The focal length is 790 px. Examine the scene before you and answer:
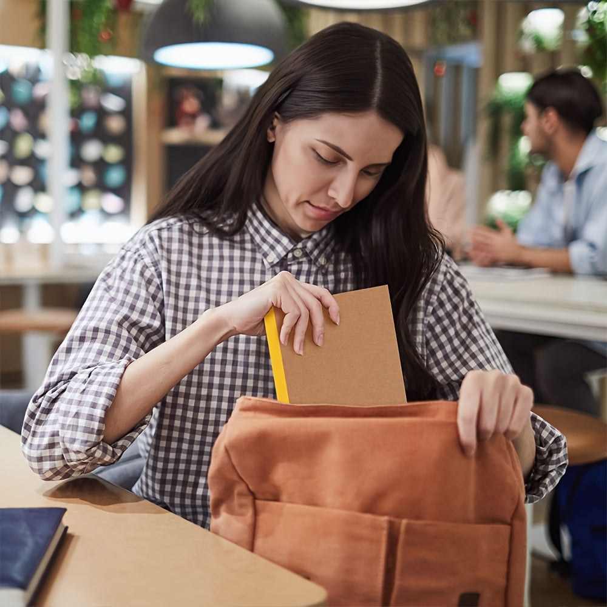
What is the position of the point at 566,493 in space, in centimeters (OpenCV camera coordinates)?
(83, 60, 251)

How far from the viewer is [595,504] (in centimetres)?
232

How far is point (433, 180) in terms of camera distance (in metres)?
4.06

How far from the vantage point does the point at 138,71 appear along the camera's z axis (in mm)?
6008

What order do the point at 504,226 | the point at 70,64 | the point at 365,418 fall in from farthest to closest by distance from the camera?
the point at 70,64, the point at 504,226, the point at 365,418

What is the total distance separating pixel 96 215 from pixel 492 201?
294 centimetres

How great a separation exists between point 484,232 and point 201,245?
6.67ft

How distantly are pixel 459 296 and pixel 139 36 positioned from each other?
2.97 m

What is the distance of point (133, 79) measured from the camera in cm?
603

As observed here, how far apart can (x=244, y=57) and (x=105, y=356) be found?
8.81 feet

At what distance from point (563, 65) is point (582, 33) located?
1077mm

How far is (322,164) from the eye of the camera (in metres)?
1.18

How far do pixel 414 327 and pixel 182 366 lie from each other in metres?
0.42

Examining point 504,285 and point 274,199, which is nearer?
point 274,199

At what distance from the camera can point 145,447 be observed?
1.26m

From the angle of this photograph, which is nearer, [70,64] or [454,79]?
[70,64]

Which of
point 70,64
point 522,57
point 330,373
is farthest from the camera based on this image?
point 522,57

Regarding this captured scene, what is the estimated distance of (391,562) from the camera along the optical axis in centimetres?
73

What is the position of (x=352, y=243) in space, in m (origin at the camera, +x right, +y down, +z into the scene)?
(0.08, -0.10, 1.33)

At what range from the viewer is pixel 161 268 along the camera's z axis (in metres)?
1.18

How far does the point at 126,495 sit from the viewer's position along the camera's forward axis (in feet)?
3.14

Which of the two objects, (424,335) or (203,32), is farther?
(203,32)

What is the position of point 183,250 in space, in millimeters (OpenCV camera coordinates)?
(-185, -81, 1222)
